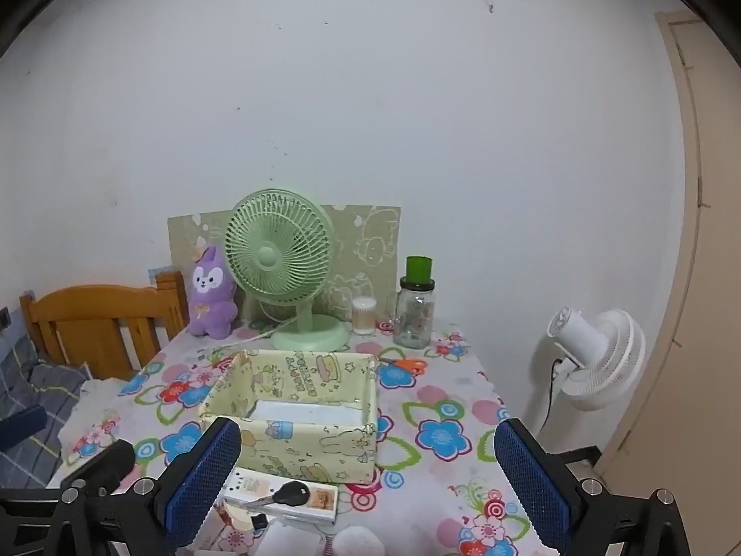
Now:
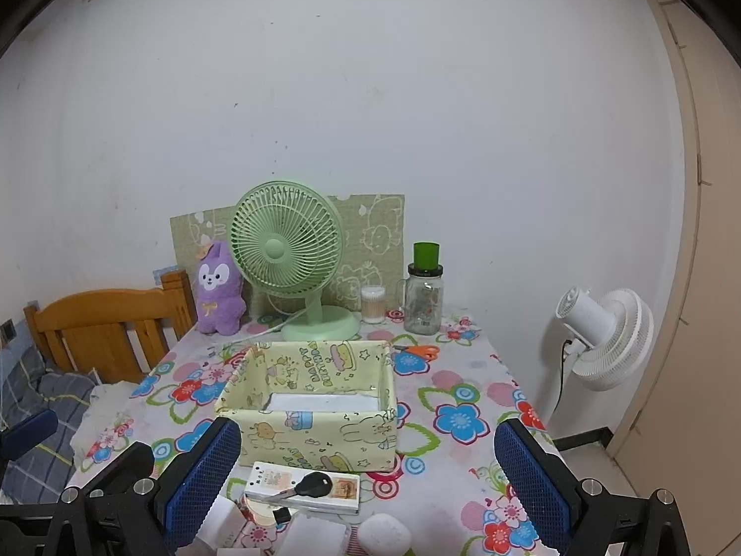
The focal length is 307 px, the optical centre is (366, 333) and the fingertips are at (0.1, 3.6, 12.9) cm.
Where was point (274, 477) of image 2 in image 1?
[253, 484]
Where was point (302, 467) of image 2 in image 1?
[281, 475]
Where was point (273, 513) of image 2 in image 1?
[251, 518]
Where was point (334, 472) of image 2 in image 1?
[312, 482]
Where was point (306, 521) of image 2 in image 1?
[281, 529]
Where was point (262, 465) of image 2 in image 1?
[243, 472]
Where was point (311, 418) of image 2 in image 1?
[292, 428]
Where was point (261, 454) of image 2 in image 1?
[243, 460]
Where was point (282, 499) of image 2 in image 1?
[260, 506]
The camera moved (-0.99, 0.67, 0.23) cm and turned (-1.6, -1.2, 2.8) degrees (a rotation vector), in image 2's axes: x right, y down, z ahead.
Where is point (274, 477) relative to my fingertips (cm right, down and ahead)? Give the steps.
Match in image 1: (253, 484)
Lens distortion: too large to triangulate
Depth by eye ~ 29.4 cm
Right of the camera ~ -10.0 cm
Down from the camera ~ 15.5 cm
Offset = (right, down, depth) - fingertips = (-10.0, 15.5, 29.4) - (0.1, 3.6, 12.9) = (-10.1, 11.9, 16.5) cm
Would the fingertips close on that exact spot? no
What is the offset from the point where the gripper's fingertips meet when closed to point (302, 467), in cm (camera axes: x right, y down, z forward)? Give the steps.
Match in image 1: (281, 475)
Lens distortion: too large to triangulate
Depth by eye ~ 32.9 cm
Right of the camera ~ -7.6 cm
Down from the camera ~ 15.7 cm
Offset = (right, down, depth) - fingertips = (-7.6, 15.7, 32.9) - (0.1, 3.6, 12.9) = (-7.7, 12.1, 20.0) cm
Would the fingertips close on that exact spot? no
